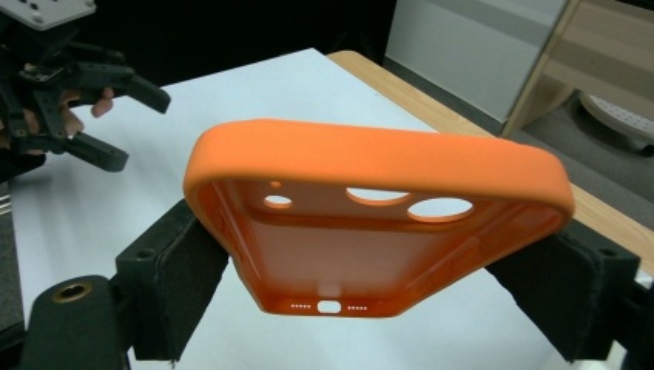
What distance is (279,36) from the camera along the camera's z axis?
1.224 m

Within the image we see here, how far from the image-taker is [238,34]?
1102 mm

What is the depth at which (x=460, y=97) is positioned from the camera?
161.1 cm

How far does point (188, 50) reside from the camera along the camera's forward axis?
1019 millimetres

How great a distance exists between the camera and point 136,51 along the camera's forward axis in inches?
36.21

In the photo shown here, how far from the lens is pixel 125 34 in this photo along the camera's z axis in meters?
0.878

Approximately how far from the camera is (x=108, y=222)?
1.141 ft

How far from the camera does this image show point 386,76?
64.0cm

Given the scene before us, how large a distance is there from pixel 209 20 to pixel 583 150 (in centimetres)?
165.6

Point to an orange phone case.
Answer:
(370, 224)

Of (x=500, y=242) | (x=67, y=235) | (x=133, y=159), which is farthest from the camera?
(x=133, y=159)

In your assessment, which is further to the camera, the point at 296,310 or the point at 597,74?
the point at 597,74

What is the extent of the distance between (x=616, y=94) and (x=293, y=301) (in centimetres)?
144.3

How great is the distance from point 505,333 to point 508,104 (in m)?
1.405

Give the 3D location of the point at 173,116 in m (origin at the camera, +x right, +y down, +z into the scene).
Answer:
(-0.221, -0.099, 0.483)

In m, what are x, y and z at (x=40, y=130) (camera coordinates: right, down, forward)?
(-0.223, -0.043, 0.260)

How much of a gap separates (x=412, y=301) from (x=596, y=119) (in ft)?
6.865

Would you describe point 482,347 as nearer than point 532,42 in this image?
Yes
